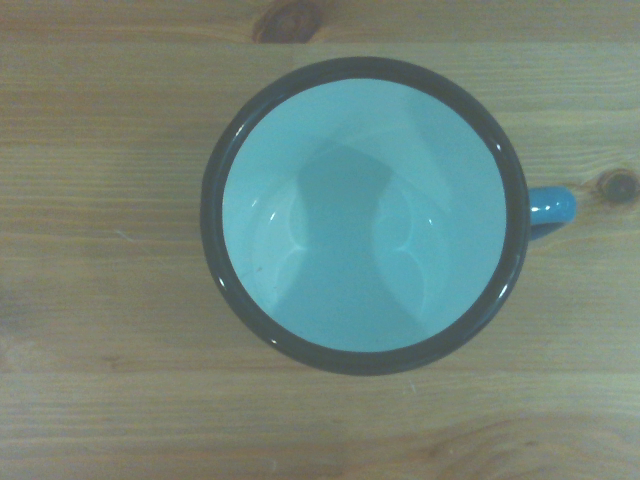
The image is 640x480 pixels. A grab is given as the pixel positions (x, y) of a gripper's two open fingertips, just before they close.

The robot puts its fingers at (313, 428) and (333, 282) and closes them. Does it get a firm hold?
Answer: Yes

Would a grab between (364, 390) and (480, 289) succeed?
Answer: No

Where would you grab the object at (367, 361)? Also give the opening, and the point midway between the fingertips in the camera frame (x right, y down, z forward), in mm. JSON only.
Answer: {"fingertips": [[387, 270], [460, 412]], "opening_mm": 48, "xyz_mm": [33, 29, 188]}

